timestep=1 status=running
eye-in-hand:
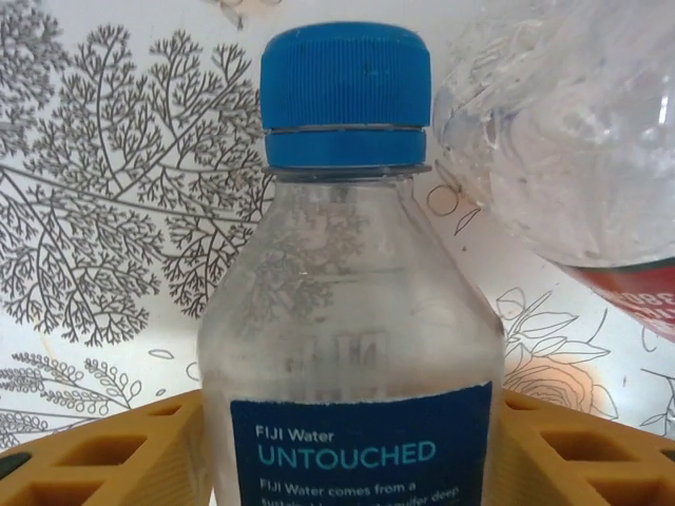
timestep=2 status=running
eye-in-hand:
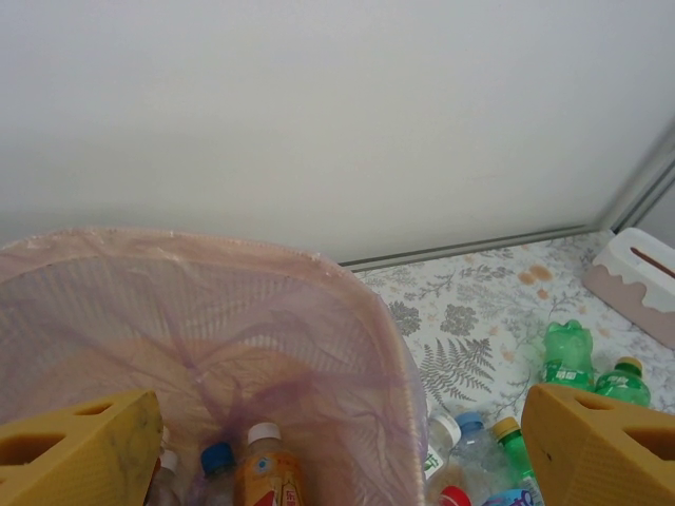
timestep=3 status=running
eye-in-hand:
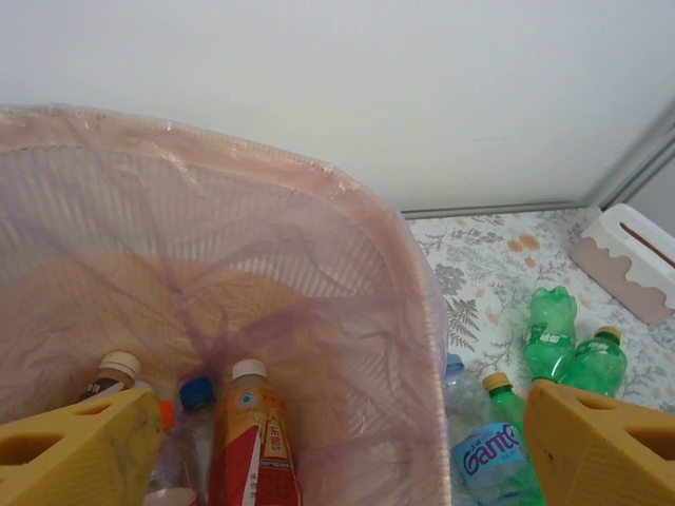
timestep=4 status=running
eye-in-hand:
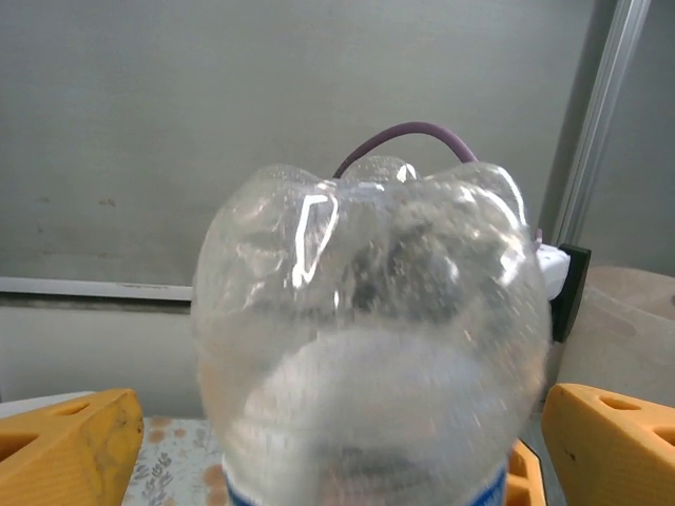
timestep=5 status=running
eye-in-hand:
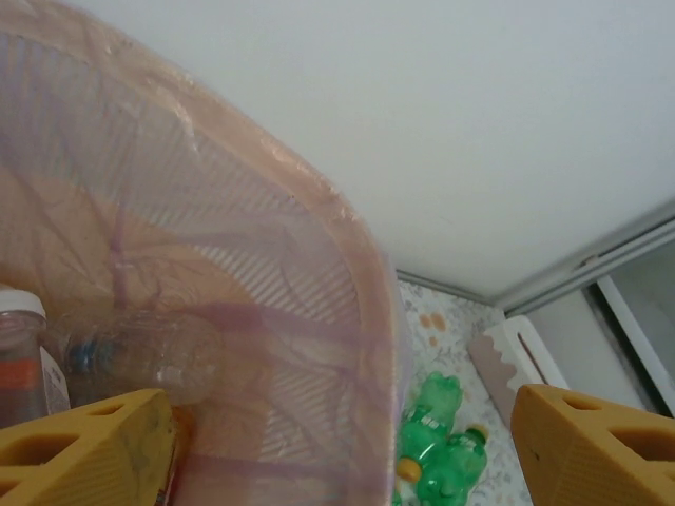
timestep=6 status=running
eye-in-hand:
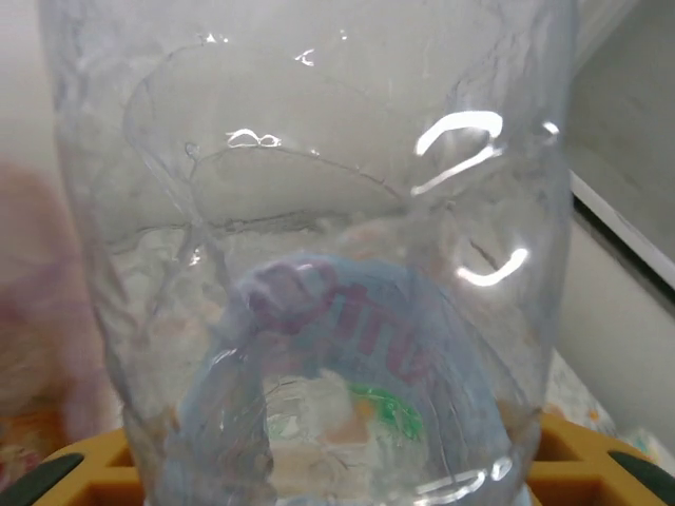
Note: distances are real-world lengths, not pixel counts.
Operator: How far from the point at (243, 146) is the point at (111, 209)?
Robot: ~96 millimetres
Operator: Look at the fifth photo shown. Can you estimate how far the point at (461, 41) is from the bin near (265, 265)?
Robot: The distance is about 369 millimetres.
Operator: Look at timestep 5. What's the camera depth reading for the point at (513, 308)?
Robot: Around 997 millimetres.
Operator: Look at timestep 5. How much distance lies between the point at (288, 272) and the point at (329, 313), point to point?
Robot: Roughly 39 millimetres.
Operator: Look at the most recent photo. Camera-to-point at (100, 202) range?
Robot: Roughly 265 millimetres.
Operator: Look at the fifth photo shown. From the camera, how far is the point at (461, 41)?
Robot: Roughly 456 millimetres from the viewpoint.
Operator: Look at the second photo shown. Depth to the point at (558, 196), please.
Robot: That's 827 millimetres.
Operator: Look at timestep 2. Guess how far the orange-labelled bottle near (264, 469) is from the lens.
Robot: Roughly 338 millimetres.
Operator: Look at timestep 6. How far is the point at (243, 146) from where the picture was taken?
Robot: I'd say 251 millimetres.
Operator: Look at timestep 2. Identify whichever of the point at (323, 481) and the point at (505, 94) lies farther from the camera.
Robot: The point at (505, 94) is more distant.
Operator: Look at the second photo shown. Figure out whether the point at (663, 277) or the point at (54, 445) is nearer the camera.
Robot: The point at (54, 445), it seems.
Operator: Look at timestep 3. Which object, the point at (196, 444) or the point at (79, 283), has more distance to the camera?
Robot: The point at (196, 444) sits farther back.
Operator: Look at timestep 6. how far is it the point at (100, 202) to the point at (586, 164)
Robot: Approximately 829 millimetres.
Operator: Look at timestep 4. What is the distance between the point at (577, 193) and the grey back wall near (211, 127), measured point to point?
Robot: approx 661 millimetres
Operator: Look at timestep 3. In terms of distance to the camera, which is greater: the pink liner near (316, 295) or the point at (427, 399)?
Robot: The pink liner near (316, 295), it's more distant.
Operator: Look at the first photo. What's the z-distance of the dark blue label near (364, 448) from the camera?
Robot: That's 63 millimetres.
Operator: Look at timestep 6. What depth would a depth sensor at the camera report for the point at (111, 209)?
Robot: Roughly 265 millimetres from the viewpoint.
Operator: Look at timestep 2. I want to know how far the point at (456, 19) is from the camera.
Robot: About 485 millimetres from the camera.
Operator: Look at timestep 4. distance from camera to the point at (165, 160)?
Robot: Around 707 millimetres.
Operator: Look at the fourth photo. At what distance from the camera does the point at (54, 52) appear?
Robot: About 639 millimetres.
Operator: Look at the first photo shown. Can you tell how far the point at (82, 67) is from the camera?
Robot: Around 95 millimetres.
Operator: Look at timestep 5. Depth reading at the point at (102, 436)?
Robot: The point at (102, 436) sits about 70 millimetres away.
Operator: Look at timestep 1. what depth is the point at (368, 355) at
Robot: Maybe 63 millimetres.
